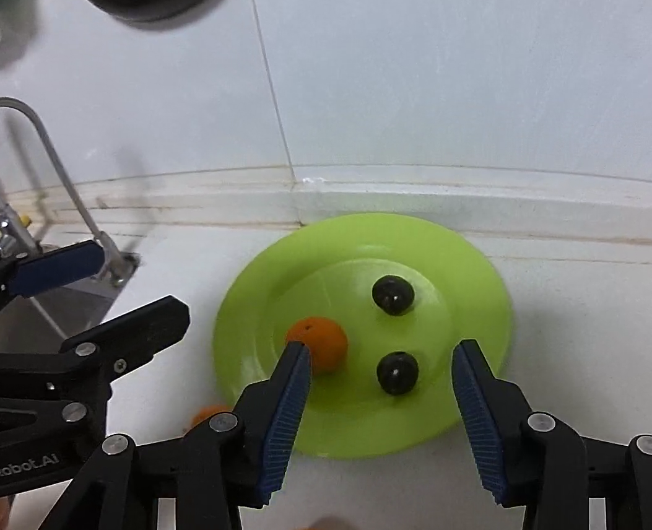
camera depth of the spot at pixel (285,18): 25.1 cm
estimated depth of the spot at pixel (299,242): 33.9 cm
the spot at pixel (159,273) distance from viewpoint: 38.1 cm
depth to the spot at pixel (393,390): 22.4 cm
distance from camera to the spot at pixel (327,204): 35.5 cm
